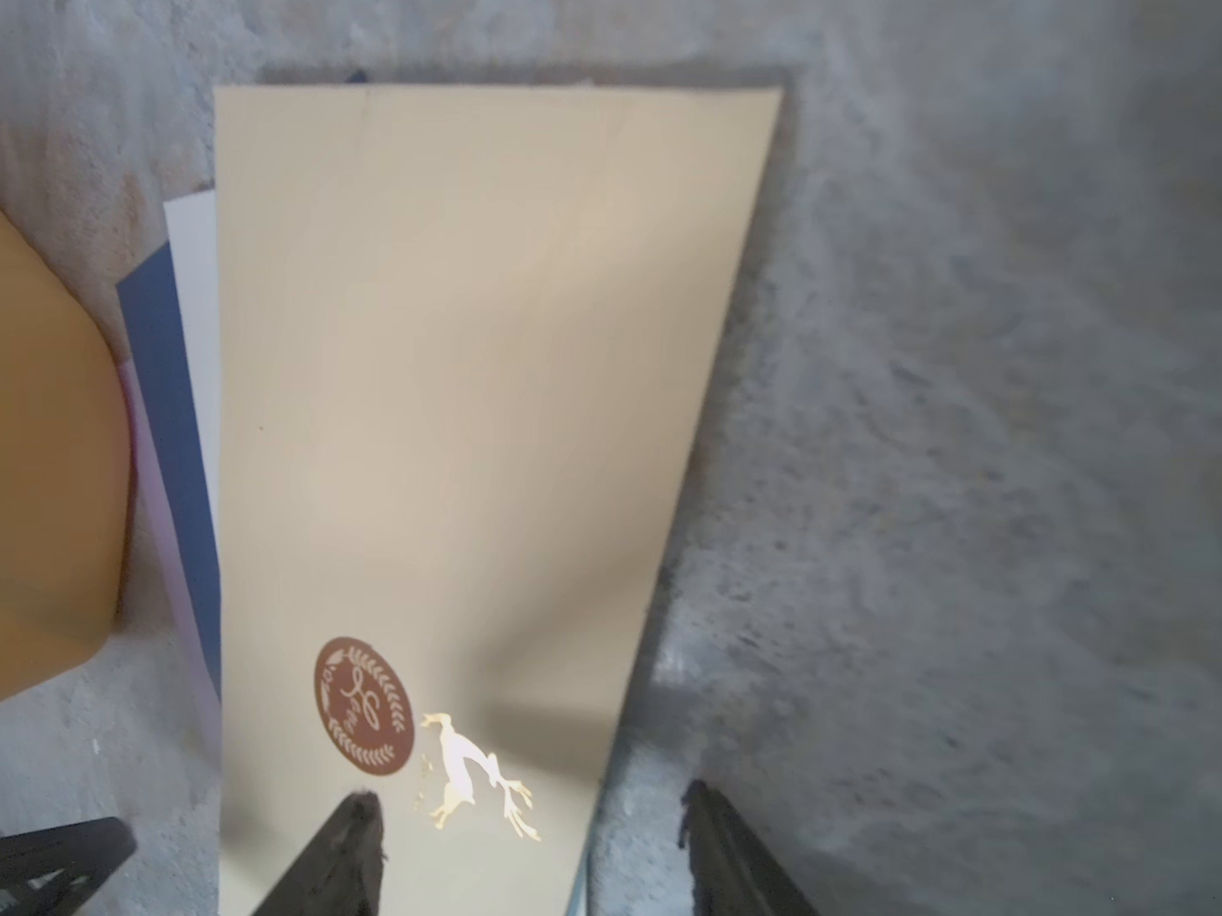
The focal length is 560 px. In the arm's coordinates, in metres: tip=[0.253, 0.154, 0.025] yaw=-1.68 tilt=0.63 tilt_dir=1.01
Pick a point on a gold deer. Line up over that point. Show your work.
Gold deer: at (460, 749)
Where the gripper would land: (573, 767)
Offset right in the image ≈ -0.027 m
Offset up in the image ≈ -0.005 m (measured parallel to the ground, though from here the point appears above the landing spot)
Image right, in the arm's axes = (cos(yaw), sin(yaw)) = (cos(-1.68), sin(-1.68)) = (-0.109, -0.994)
Image up, in the arm's axes = (-sin(yaw), cos(yaw)) = (0.994, -0.109)
Move = offset right × image right + offset up × image up = -0.027 × (-0.109, -0.994) + (-0.005) × (0.994, -0.109) = (-0.002, 0.027) m
Target = tip + move = (0.253, 0.154) + (-0.002, 0.027) = (0.251, 0.181) m
Length of the move = √((-0.002)² + 0.027²) = 0.027 m
Lined up already (within 0.02 m)? 0.027 ≥ 0.02, so no
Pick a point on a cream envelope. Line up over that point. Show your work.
Cream envelope: at (477, 248)
Where the gripper would land: (573, 767)
Offset right in the image ≈ -0.017 m
Offset up in the image ≈ 0.087 m
Image right, in the arm's axes = (cos(yaw), sin(yaw)) = (cos(-1.68), sin(-1.68)) = (-0.109, -0.994)
Image up, in the arm's axes = (-sin(yaw), cos(yaw)) = (0.994, -0.109)
Move = offset right × image right + offset up × image up = -0.017 × (-0.109, -0.994) + 0.087 × (0.994, -0.109) = (0.088, 0.007) m
Target = tip + move = (0.253, 0.154) + (0.088, 0.007) = (0.341, 0.161) m
Length of the move = √(0.088² + 0.007²) = 0.088 m
Lined up already (within 0.02 m)? 0.088 ≥ 0.02, so no
